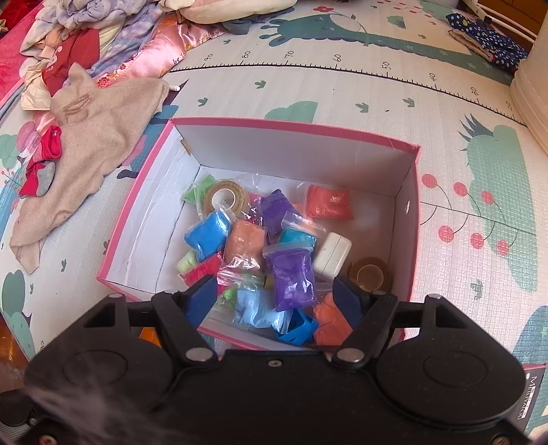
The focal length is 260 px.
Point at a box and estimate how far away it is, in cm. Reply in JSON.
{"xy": [137, 240], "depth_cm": 26.5}
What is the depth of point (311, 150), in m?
0.264
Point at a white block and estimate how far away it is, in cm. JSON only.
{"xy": [332, 255], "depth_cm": 24.2}
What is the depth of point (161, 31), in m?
0.458
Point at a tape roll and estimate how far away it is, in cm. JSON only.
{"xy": [226, 199], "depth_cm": 28.7}
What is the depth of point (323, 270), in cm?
23.8
